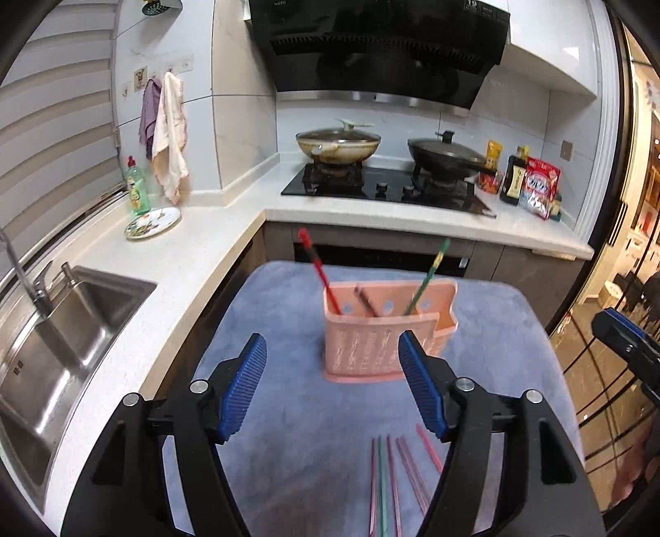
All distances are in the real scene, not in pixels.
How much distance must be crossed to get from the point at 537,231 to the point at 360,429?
2.929 ft

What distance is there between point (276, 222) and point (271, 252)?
121 millimetres

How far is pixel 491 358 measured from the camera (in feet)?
1.25

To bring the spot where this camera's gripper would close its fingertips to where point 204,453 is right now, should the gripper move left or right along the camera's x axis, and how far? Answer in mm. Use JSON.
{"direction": "left", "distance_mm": 32}

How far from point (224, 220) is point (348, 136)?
19.62 inches

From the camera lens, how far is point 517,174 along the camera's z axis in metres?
0.80

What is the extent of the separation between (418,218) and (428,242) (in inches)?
3.63

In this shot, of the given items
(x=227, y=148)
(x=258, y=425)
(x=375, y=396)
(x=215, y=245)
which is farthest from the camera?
(x=227, y=148)

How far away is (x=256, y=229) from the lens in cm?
67.9

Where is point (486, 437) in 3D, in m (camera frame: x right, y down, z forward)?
(0.042, 0.046, 0.047)

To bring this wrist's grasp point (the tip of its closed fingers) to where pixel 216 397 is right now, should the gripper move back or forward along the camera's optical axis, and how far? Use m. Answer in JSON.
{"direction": "back", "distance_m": 0.061}

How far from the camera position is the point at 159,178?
641mm

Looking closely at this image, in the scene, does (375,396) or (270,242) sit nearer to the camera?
(375,396)

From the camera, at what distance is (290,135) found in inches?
44.01

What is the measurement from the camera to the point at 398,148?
1.10 m

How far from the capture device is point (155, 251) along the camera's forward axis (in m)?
0.53

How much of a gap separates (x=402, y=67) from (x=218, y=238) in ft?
3.08

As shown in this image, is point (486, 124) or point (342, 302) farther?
point (486, 124)

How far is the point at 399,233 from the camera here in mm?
732

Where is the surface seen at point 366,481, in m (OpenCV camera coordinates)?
(0.045, 0.268, 0.234)

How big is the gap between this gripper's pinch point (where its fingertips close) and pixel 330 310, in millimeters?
185

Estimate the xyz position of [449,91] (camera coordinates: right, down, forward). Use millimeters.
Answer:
(505, -752, 804)

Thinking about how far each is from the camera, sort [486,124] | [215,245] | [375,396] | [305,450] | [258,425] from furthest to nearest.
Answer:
1. [486,124]
2. [215,245]
3. [375,396]
4. [258,425]
5. [305,450]

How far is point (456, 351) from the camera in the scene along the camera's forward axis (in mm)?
400

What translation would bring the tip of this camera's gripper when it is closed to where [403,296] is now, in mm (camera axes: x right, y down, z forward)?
(100, 4, 207)

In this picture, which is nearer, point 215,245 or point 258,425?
point 258,425

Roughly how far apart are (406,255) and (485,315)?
0.35 metres
